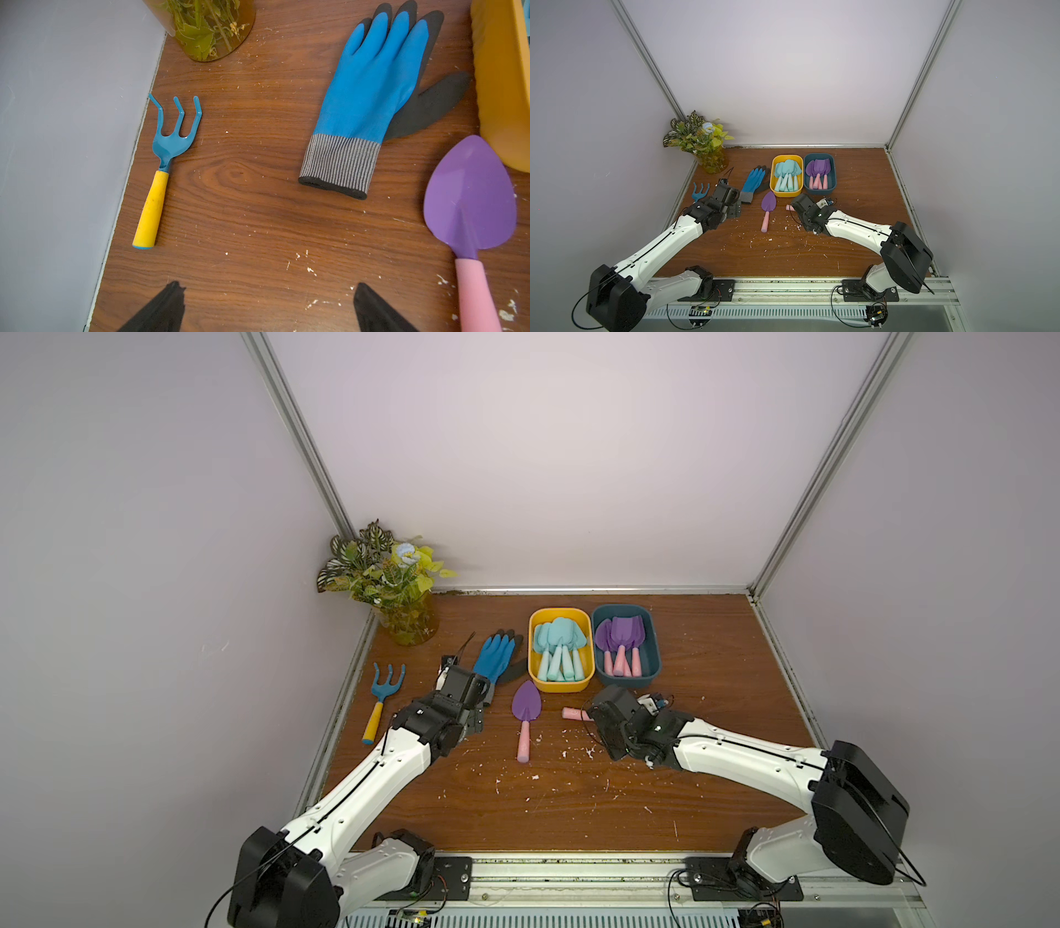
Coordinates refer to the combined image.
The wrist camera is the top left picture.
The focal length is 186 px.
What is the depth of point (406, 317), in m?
0.181
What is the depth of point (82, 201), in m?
0.282
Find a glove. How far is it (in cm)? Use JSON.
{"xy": [372, 86], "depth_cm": 22.2}
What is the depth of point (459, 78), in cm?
20.0
